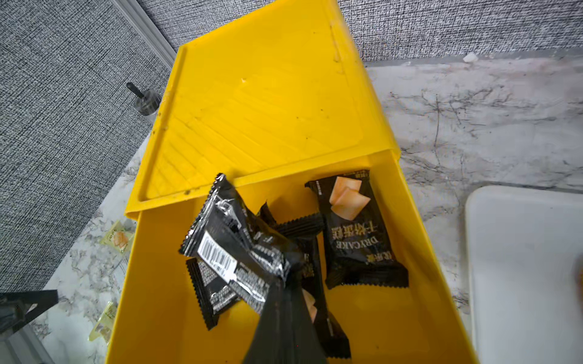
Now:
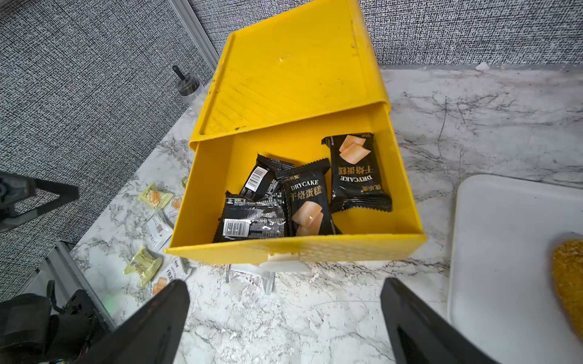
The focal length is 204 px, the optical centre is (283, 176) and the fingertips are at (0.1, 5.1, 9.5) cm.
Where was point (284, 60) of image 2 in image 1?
[247, 81]
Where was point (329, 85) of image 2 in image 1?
[309, 119]
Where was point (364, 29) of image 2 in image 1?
[348, 35]
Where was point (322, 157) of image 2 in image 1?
[307, 212]
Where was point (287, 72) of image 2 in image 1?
[252, 98]
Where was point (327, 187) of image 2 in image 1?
[320, 257]
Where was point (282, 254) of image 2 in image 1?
out of view
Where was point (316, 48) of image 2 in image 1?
[289, 63]
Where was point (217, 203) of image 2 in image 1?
[179, 281]
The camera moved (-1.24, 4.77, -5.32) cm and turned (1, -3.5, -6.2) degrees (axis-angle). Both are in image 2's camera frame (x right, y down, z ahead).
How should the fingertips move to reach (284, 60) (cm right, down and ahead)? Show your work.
In image 1: (247, 81)
Lens distortion: small, but non-square pixels can throw off triangulation
Depth by eye: about 23.2 cm
Right of the camera: about 0.1 cm
Down from the camera: about -12.3 cm
From the fingertips = (right, down, depth) - fingertips = (0.1, -12.3, 23.2) - (0.1, 5.1, 9.5) = (0.0, -17.4, 13.7) cm
If I closed now, would that point be between the fingertips? no
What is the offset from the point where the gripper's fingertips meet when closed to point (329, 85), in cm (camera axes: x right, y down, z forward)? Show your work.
In image 1: (309, 119)
Lens distortion: small, but non-square pixels can throw off triangulation
Depth by eye: about 18.8 cm
Right of the camera: about 4.2 cm
Down from the camera: about -7.8 cm
From the fingertips = (right, down, depth) - fingertips = (4.2, -7.8, 18.8) - (0.1, 5.1, 9.5) = (4.1, -12.9, 9.3) cm
If I closed now, would that point be between the fingertips? no
